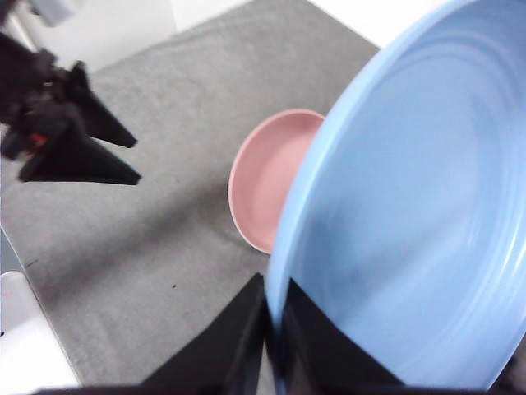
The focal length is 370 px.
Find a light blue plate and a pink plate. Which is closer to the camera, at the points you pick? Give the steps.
Light blue plate: pixel (403, 230), depth: about 17.6 cm
Pink plate: pixel (269, 156), depth: about 50.4 cm
Compare the depths: 17.6 < 50.4
Closer: light blue plate
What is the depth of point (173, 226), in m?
0.572
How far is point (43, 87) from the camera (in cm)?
28.5
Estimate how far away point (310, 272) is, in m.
0.144
